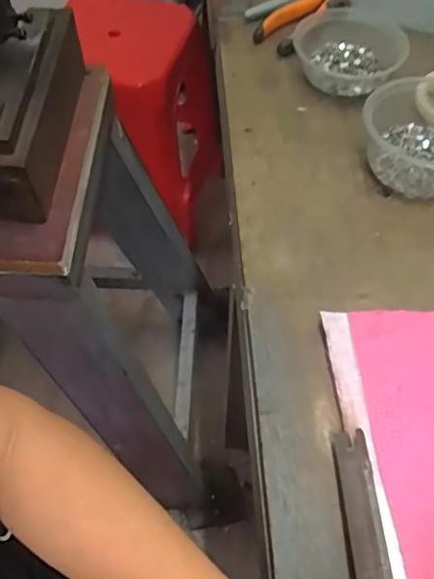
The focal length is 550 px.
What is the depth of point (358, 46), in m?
0.562
